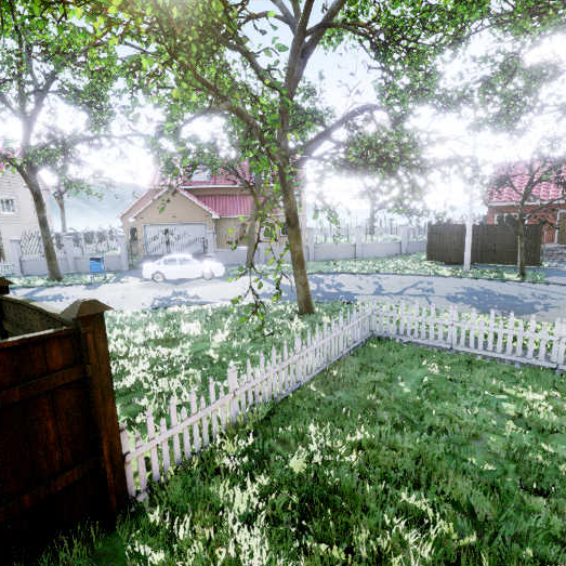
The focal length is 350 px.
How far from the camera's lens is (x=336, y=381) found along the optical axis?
22.3 feet

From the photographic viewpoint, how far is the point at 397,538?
11.4ft

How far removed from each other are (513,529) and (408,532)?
109 cm

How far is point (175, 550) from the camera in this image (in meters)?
3.36

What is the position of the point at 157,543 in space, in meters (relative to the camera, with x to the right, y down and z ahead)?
(-1.24, 2.58, 3.49)

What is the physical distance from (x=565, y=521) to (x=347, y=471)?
7.66 ft

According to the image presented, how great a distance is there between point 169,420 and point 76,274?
2115cm

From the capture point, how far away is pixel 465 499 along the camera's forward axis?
386 centimetres

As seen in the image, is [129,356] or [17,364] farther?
[129,356]

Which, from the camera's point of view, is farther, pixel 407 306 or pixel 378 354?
pixel 407 306

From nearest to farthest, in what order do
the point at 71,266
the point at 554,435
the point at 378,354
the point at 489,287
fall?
the point at 554,435, the point at 378,354, the point at 489,287, the point at 71,266

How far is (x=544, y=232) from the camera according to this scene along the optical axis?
21.8 meters

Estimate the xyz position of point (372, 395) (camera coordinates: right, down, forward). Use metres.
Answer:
(1.57, 1.96, 6.05)

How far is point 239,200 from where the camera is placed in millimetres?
33846

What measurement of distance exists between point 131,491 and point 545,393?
22.4 ft

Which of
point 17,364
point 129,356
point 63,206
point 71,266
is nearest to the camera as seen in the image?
point 17,364

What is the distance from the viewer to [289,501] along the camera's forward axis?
401 centimetres

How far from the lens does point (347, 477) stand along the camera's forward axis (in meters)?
4.25

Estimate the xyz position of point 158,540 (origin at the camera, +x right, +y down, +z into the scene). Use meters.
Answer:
(-1.31, 2.73, 3.73)

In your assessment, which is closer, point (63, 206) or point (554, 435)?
point (554, 435)

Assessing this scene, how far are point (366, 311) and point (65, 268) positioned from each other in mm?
22668

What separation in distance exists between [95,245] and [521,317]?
37.3 meters

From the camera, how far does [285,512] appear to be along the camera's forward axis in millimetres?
3691
